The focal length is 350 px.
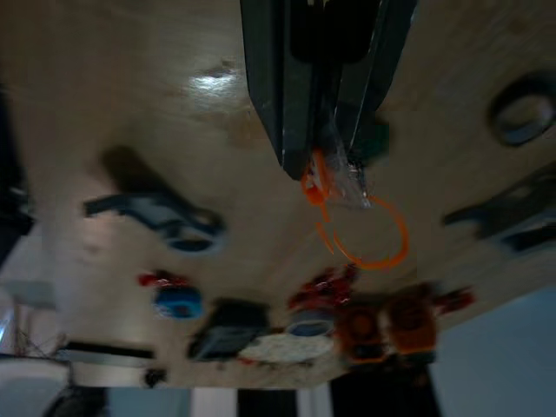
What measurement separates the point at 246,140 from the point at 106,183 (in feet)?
0.41

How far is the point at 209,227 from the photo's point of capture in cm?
35.4

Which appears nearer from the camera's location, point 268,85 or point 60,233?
point 268,85

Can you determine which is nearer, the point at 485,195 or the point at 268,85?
the point at 268,85

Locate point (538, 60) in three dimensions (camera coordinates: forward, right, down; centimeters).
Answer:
(22.0, 16.2, -9.0)

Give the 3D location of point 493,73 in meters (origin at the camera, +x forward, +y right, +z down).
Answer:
(0.226, 0.139, -0.084)

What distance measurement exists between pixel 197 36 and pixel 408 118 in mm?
153

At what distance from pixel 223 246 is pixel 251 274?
8.5 centimetres

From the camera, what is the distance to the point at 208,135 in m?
0.26

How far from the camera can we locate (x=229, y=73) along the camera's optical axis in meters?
0.22

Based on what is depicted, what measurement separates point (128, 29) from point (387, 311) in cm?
53.4

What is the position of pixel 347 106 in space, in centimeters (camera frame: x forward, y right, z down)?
(7.3, 1.5, -2.0)

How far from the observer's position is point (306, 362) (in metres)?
0.77

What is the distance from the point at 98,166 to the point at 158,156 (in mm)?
49

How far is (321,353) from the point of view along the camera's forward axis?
0.71 m

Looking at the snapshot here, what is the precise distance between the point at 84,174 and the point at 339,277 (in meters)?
0.34

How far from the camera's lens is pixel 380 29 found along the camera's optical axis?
0.06m

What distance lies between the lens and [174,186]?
30.1 cm

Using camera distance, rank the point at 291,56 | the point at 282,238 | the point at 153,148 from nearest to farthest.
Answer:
the point at 291,56 < the point at 153,148 < the point at 282,238

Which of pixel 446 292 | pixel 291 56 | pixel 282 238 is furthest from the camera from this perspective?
pixel 446 292

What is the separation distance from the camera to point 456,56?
21.5cm

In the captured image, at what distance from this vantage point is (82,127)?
24.6 cm

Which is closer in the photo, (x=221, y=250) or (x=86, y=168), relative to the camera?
(x=86, y=168)
